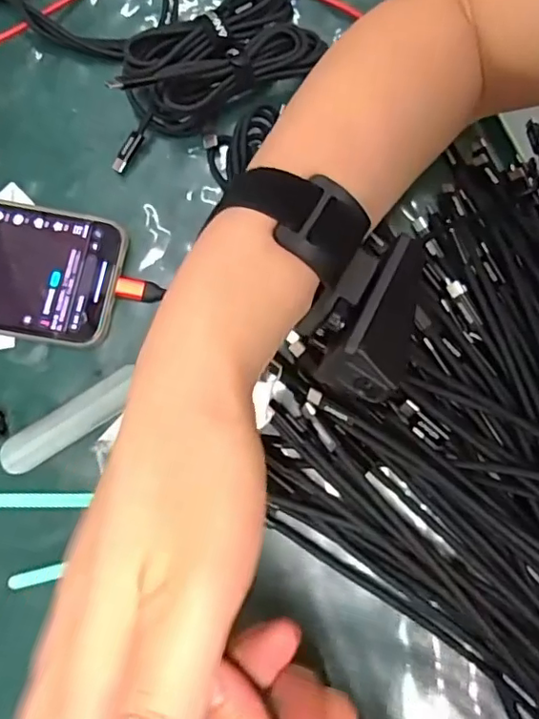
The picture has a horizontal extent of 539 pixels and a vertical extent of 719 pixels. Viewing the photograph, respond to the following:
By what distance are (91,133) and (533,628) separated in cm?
34.1

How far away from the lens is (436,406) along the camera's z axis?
29.5 cm

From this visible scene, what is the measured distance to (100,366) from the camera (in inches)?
12.75

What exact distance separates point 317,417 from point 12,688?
0.193 meters

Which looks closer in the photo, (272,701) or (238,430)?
(238,430)

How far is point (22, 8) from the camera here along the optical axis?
0.318 metres

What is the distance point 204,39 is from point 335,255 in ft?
0.644

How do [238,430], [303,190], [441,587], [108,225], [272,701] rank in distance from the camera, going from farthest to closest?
[108,225], [441,587], [272,701], [303,190], [238,430]

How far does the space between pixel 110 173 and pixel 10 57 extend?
11.1cm

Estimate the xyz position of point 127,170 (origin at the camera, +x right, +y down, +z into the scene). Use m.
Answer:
(-0.086, -0.116, 0.326)

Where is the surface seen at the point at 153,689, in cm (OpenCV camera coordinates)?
(-2.6, 7.1, 14.8)

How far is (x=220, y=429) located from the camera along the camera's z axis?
16.7 centimetres

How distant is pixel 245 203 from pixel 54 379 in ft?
0.588

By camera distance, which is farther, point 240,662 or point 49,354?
point 49,354

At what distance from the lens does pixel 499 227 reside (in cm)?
29.8

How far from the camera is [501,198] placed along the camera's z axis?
0.298 meters

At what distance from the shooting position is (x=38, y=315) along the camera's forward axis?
311mm

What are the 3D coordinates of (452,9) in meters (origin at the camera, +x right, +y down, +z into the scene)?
(0.085, -0.163, 0.237)

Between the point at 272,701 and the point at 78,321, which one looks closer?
the point at 272,701

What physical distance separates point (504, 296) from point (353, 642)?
186 millimetres

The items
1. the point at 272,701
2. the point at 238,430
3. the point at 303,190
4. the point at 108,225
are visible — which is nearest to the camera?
the point at 238,430

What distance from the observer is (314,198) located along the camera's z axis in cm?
20.1

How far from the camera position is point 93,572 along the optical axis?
0.574ft
